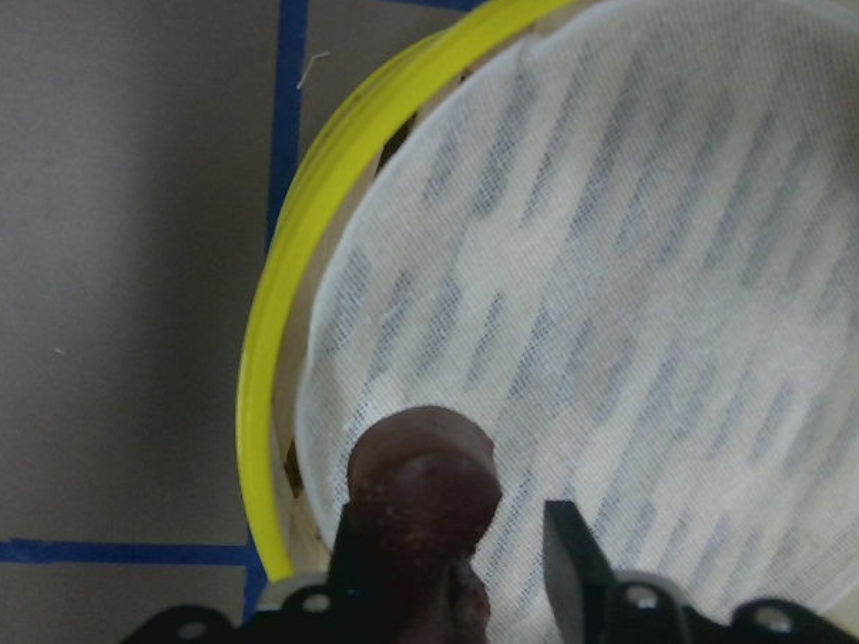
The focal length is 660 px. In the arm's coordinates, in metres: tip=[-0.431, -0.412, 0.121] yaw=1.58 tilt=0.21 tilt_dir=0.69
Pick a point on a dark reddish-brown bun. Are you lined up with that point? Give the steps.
Dark reddish-brown bun: at (425, 492)
Where the gripper would land: (458, 540)
Gap right in the image: about -0.010 m
Gap up in the image: about 0.020 m
Image right, in the arm's axes = (cos(yaw), sin(yaw)) = (cos(1.58), sin(1.58)) = (-0.009, 1.000)
Image up, in the arm's axes = (-sin(yaw), cos(yaw)) = (-1.000, -0.009)
Move = gap right * image right + gap up * image up = -0.010 * (-0.009, 1.000) + 0.020 * (-1.000, -0.009) = (-0.020, -0.010) m
New position = tip + move = (-0.431, -0.412) + (-0.020, -0.010) = (-0.451, -0.422) m
Distance to move = sqrt((-0.020)^2 + (-0.010)^2) = 0.022 m
Lined up (within 0.02 m)? 0.022 >= 0.02, so no
